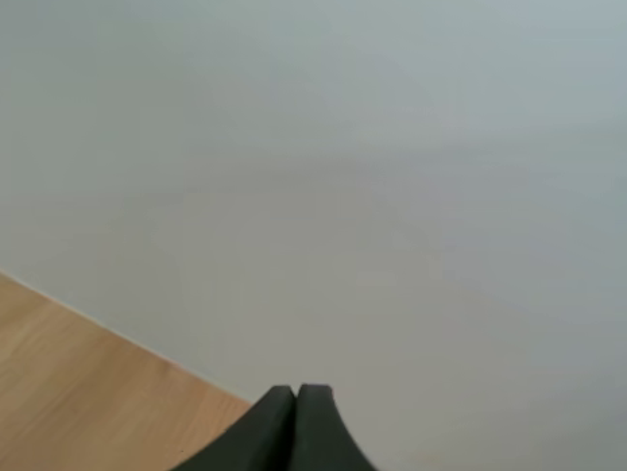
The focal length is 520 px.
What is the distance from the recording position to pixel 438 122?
402mm

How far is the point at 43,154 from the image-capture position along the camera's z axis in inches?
19.27

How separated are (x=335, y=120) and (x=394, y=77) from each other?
0.057 meters

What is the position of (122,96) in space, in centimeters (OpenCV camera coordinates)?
(-15.7, -11.4, 45.0)

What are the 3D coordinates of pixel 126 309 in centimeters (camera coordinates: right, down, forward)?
(-18.7, 7.5, 53.8)

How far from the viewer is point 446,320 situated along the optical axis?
1.527 feet

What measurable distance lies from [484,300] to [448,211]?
3.55 inches

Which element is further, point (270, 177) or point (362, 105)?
point (270, 177)

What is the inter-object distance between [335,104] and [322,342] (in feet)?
0.733

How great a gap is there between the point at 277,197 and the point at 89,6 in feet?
0.671

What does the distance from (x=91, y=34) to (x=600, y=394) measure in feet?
1.782

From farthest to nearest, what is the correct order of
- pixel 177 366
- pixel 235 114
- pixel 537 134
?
pixel 177 366 > pixel 235 114 > pixel 537 134

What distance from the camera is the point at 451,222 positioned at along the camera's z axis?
0.430 metres

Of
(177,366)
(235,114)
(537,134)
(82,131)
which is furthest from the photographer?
(177,366)

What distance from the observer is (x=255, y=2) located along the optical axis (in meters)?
0.398

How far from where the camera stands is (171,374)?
537 mm

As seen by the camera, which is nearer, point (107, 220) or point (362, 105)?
point (362, 105)

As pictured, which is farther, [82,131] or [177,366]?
[177,366]

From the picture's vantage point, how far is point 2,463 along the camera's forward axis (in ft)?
1.295

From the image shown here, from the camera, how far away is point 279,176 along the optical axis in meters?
0.447

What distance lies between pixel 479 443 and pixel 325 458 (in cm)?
49.5

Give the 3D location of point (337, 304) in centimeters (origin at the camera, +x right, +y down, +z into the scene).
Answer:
(2.3, 6.4, 48.3)

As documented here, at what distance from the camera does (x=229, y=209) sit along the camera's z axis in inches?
18.51
